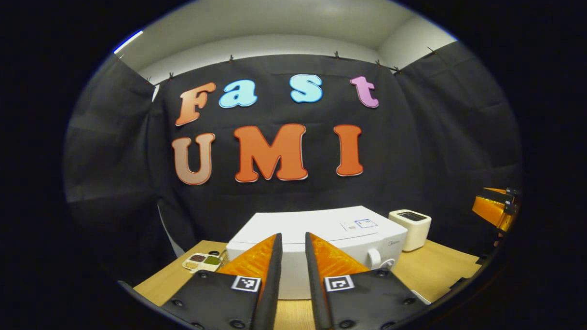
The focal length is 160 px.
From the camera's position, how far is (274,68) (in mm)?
822

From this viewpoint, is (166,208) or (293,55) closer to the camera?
(166,208)

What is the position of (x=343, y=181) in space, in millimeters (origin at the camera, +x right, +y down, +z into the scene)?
(261, 94, 767)

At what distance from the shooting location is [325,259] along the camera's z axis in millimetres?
92

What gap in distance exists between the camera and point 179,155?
0.73 meters

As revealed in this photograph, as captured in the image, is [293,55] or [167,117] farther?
[293,55]

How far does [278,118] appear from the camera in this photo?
769 mm

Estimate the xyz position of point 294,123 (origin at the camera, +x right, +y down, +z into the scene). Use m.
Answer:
(0.006, -0.240, 0.764)

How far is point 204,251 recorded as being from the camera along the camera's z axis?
561 millimetres

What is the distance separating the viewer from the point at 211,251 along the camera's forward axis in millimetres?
571

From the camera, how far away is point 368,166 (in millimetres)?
766

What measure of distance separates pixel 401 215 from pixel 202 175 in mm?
1023

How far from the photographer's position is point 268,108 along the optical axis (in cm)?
77.4

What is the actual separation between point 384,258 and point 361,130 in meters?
0.71

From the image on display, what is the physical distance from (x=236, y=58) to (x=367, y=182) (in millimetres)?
1393

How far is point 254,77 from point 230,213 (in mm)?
937
